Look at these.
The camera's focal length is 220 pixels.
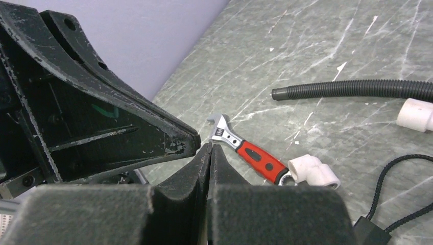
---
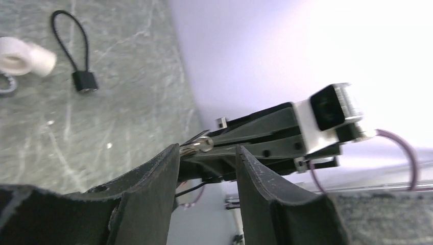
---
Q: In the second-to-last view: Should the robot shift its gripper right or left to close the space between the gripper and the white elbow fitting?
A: Right.
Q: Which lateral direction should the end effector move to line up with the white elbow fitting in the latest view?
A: Left.
